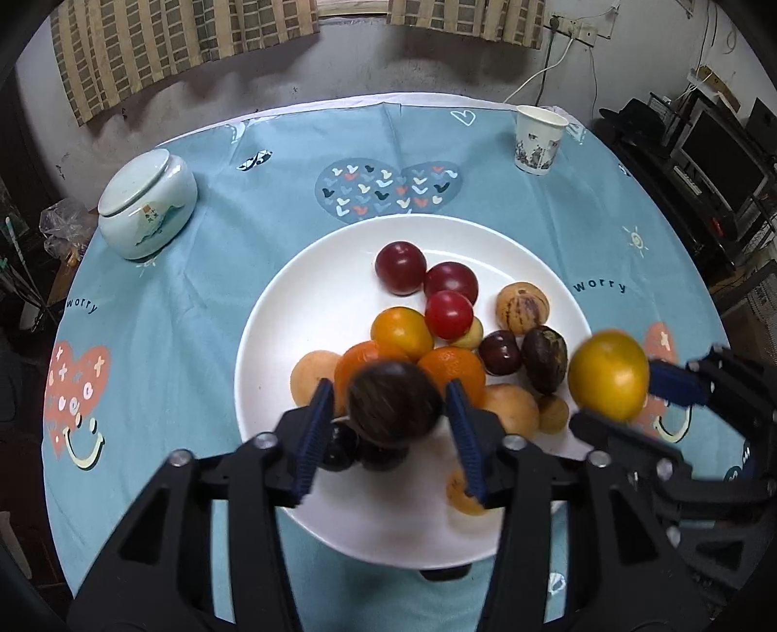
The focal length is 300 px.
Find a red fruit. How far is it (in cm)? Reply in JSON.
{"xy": [449, 314], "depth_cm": 17.6}
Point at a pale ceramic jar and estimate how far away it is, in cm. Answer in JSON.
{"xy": [146, 202], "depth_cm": 21.2}
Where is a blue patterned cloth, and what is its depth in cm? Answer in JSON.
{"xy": [149, 334], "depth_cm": 20.8}
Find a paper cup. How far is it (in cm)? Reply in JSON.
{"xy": [540, 128], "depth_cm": 27.6}
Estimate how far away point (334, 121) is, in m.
0.373
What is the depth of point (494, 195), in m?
0.304
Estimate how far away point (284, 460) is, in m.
0.071
